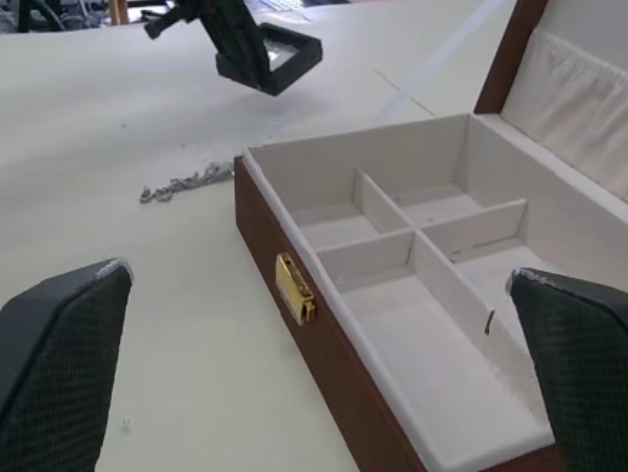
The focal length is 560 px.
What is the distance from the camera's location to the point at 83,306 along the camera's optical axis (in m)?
0.076

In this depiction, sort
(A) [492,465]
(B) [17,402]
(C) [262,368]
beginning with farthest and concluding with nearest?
1. (C) [262,368]
2. (A) [492,465]
3. (B) [17,402]

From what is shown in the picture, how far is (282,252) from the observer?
0.899ft

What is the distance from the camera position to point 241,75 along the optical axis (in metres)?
0.466

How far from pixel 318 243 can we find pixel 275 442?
13.5cm

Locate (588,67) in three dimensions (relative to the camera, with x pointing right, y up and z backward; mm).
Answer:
(157, 97, -327)

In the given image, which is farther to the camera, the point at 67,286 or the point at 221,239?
the point at 221,239

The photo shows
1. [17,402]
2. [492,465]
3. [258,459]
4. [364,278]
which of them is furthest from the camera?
[364,278]

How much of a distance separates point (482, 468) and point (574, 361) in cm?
10.6

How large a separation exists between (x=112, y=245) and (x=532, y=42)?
29.5cm

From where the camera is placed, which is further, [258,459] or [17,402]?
[258,459]

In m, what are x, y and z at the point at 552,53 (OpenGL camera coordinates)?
(0.146, 0.112, -0.348)

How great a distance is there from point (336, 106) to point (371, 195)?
0.175 metres

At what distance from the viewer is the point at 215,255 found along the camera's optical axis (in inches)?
13.29

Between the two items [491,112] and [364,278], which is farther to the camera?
[491,112]

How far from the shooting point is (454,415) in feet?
0.806

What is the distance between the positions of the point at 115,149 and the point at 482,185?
0.277 m

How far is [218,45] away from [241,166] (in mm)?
179

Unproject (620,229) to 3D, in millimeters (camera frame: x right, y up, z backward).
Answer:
(155, 3, -291)

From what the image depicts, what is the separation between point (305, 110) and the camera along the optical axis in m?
0.495

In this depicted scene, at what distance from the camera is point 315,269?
0.244 m

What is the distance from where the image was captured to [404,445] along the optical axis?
0.189 meters

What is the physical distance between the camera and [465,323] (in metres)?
0.284
